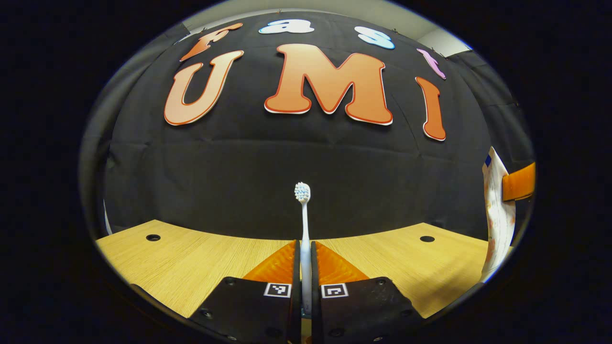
| closer to viewer pixel 383,212 vs pixel 372,276 | Pixel 372,276 |
| real distance pixel 248,141 to pixel 372,276 | 494 mm |
| closest to lens, pixel 250,256 or pixel 347,231 | Pixel 250,256 |
| pixel 186,227 → pixel 383,212 length | 712 mm |
| est. distance pixel 250,256 to pixel 246,181 | 233 mm |
